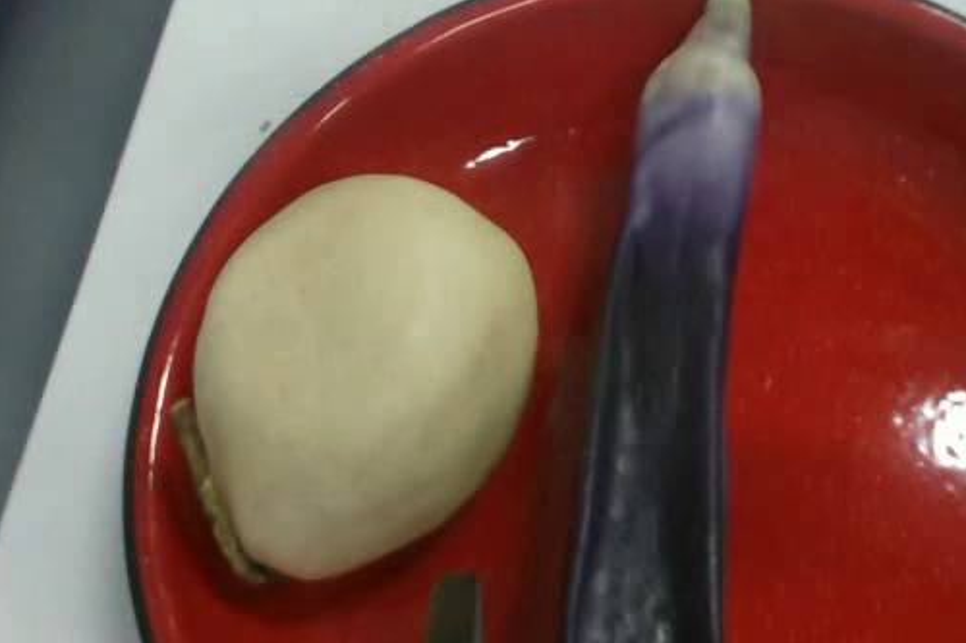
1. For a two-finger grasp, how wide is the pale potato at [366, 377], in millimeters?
About 73 millimeters.
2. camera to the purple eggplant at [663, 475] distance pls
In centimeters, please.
About 25.0 centimeters.
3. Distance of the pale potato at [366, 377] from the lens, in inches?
About 9.4 inches.
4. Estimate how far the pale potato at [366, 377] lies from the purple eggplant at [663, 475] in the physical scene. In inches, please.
About 2.6 inches.
